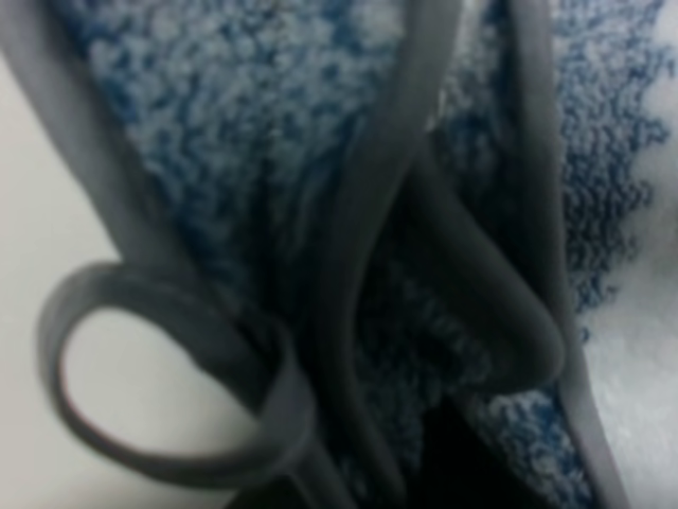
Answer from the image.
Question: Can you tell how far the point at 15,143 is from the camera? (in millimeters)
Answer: Looks like 92 mm.

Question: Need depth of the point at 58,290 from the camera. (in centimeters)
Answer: It's 10.0 cm away.

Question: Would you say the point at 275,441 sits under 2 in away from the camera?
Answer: no

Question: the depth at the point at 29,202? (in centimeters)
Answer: About 9.4 cm.

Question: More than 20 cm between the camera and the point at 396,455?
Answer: no

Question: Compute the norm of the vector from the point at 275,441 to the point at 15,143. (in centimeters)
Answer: Best guess: 5.7 cm.

